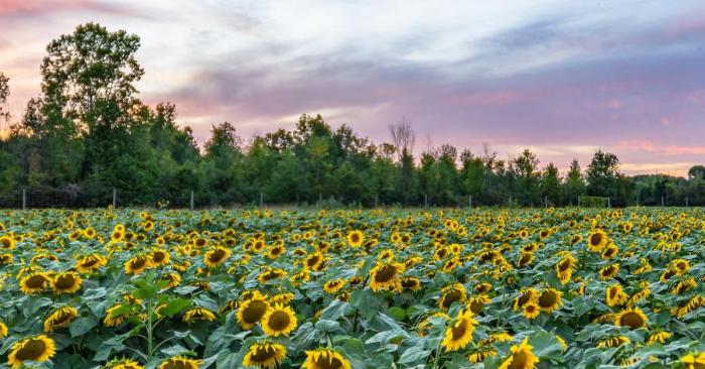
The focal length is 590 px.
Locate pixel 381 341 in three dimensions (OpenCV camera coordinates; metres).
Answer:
(0.10, 0.56, 2.11)

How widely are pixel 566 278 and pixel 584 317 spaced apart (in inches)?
15.7

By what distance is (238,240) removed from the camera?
6.90 metres

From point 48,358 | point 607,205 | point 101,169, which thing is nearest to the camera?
point 48,358

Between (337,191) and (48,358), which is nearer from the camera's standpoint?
(48,358)

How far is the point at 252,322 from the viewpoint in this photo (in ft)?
8.02

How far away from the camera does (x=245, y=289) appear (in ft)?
10.3

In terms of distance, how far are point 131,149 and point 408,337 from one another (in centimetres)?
3809

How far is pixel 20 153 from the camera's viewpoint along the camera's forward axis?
40.1 m

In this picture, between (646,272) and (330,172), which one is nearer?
(646,272)

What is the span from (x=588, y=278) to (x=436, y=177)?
4365cm

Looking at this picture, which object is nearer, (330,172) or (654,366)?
(654,366)

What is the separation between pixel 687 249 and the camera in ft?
16.1

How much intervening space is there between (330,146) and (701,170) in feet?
167

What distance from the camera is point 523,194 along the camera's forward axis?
4841 cm

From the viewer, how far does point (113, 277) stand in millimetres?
3471

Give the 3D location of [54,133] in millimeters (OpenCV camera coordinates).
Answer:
(-20112, -3437, 40125)

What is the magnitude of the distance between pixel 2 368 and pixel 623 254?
4.21 metres

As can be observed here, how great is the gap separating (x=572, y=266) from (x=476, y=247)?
92.5 inches

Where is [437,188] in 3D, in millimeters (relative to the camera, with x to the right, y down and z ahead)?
(6611, 274, 46125)

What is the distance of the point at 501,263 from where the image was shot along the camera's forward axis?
3.91 meters

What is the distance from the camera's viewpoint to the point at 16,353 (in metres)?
2.25

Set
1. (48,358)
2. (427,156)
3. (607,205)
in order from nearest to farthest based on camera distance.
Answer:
(48,358) → (607,205) → (427,156)
